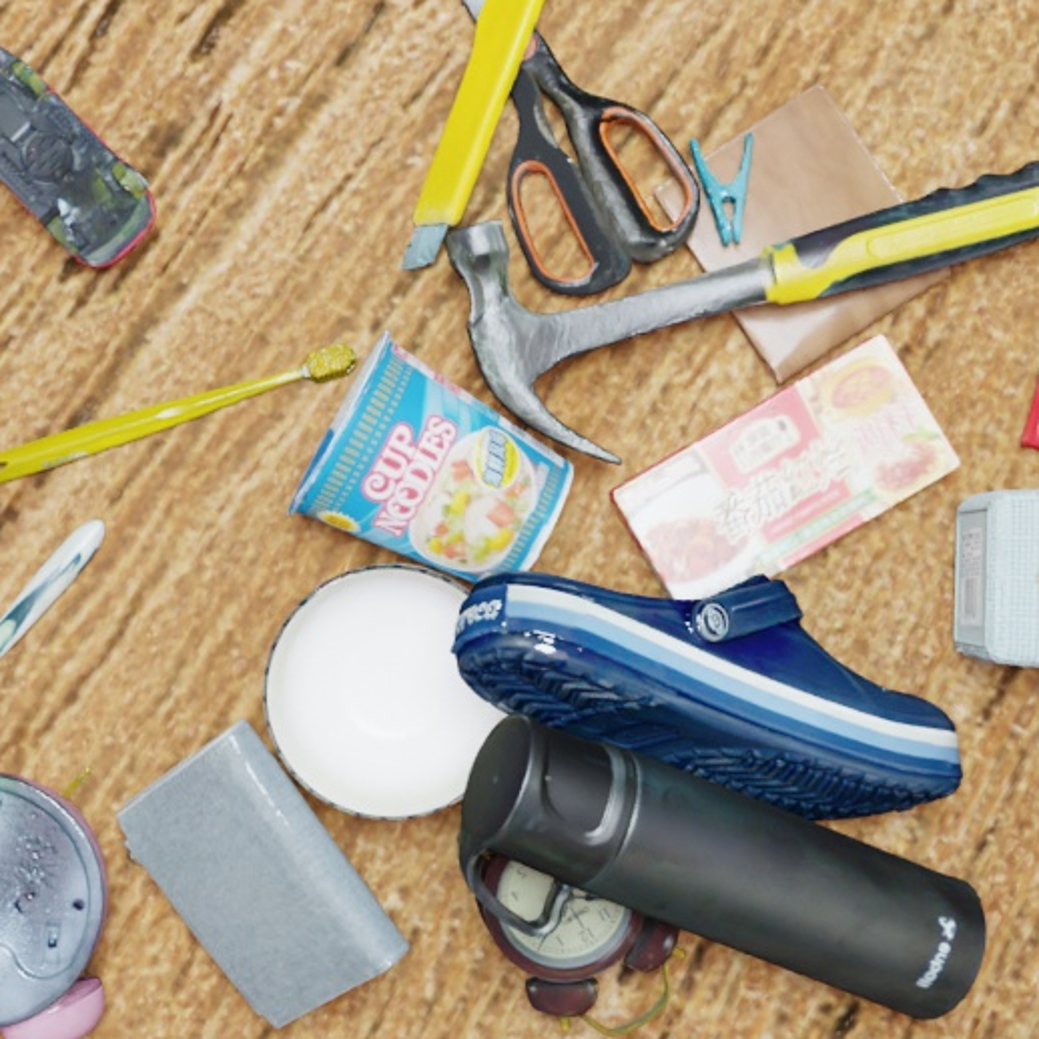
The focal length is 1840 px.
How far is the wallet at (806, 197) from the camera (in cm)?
89.7
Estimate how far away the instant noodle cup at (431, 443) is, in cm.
86.0
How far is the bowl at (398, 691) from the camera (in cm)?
86.5
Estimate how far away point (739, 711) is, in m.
0.786
